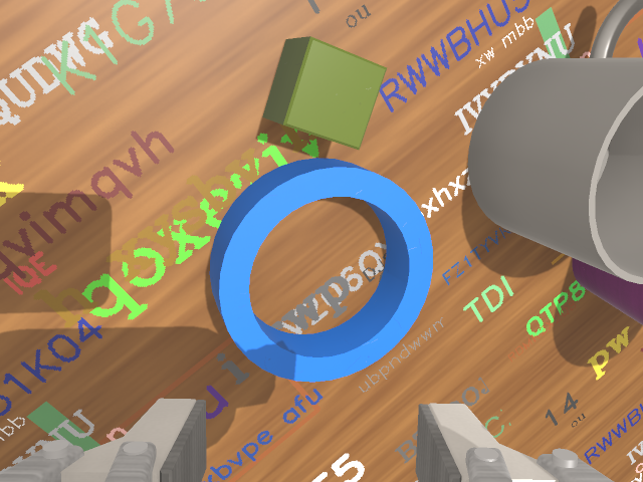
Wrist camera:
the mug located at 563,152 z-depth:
22 centimeters
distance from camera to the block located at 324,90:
21 centimeters
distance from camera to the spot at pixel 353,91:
21 centimeters
